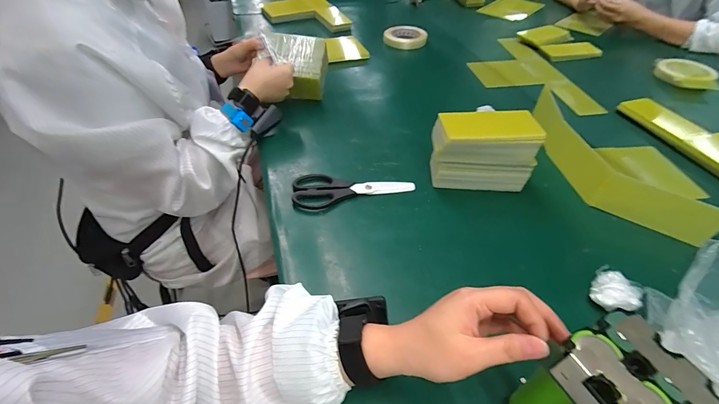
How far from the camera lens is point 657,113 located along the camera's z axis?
27.29 inches

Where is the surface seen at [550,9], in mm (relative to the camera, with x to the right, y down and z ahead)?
(709, -713, 1266)

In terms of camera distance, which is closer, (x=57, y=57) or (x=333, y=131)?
(x=57, y=57)

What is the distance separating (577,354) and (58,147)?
601 millimetres

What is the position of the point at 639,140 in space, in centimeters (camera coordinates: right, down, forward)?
(55.4, -12.2, 67.4)

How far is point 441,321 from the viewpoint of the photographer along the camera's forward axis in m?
0.280

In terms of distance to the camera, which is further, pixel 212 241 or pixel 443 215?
pixel 212 241

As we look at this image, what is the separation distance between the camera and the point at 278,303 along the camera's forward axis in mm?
335

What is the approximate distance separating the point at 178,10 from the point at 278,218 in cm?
38.4

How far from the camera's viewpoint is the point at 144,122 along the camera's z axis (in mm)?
469

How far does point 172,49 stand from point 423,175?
44.2cm

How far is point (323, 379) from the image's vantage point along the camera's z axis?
11.59 inches

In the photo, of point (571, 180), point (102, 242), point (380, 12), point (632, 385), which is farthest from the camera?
point (380, 12)

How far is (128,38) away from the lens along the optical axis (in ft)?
1.460

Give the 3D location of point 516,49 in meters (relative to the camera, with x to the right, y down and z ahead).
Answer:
(0.456, -0.443, 0.991)

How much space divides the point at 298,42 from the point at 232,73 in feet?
0.550

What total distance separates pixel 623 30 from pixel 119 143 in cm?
146.1

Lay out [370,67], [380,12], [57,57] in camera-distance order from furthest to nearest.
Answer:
[380,12]
[370,67]
[57,57]

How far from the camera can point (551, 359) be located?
0.248 m

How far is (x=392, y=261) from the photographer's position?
45.8cm

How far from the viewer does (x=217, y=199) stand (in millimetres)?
642

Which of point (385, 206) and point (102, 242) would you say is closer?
point (385, 206)

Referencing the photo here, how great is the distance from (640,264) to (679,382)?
0.934 ft
